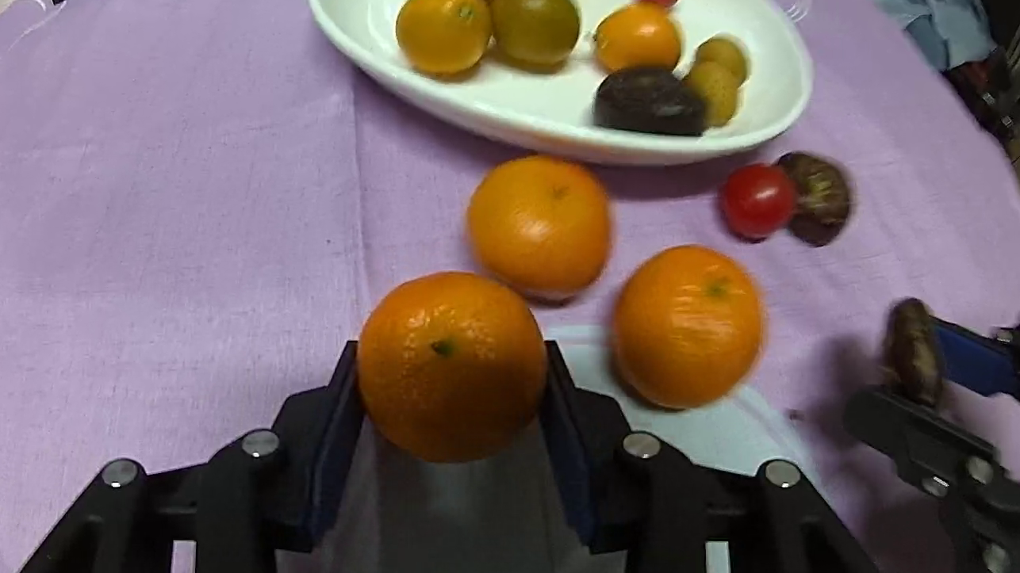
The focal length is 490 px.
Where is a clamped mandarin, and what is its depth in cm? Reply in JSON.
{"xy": [452, 366], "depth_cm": 9.4}
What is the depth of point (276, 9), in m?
0.23
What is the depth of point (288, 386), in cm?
12.9
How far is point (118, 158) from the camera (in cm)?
17.4
